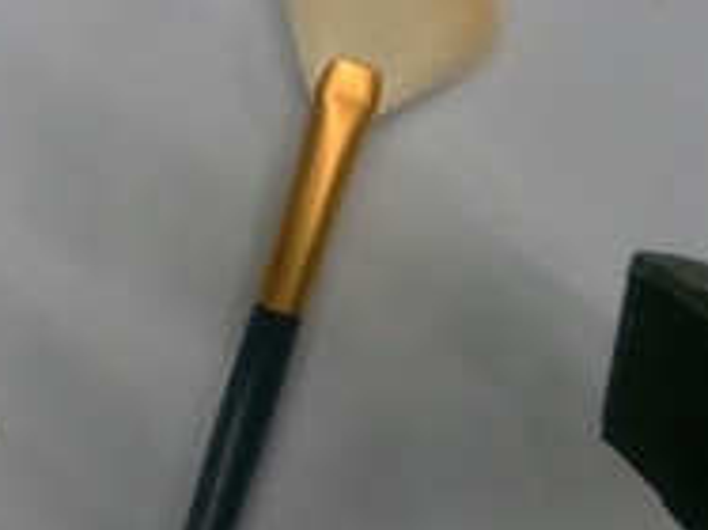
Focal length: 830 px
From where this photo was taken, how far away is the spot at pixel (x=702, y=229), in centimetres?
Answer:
The camera is 12.5 centimetres from the spot at pixel (x=702, y=229).
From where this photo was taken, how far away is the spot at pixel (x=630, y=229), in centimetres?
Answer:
The camera is 12.5 centimetres from the spot at pixel (x=630, y=229).
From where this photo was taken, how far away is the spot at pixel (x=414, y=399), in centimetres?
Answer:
The camera is 12.6 centimetres from the spot at pixel (x=414, y=399).
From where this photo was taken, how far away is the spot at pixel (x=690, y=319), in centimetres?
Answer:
The camera is 8.9 centimetres from the spot at pixel (x=690, y=319).
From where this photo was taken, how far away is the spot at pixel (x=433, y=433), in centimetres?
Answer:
The camera is 12.7 centimetres from the spot at pixel (x=433, y=433).
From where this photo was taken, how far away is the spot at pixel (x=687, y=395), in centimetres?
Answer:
The camera is 9.0 centimetres from the spot at pixel (x=687, y=395).
